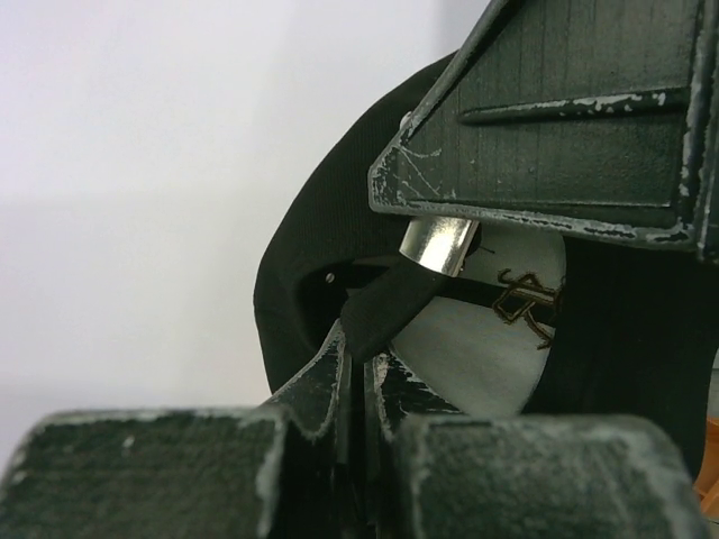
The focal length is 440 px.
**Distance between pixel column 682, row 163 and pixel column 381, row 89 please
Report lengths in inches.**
about 19.0 inches

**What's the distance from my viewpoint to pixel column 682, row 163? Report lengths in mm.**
about 69 millimetres

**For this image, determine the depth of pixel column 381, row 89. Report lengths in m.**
about 0.511 metres

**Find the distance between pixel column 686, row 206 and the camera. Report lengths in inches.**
about 2.7 inches

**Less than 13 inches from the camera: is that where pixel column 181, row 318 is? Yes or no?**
no

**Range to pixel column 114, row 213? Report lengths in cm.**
about 43.8 centimetres

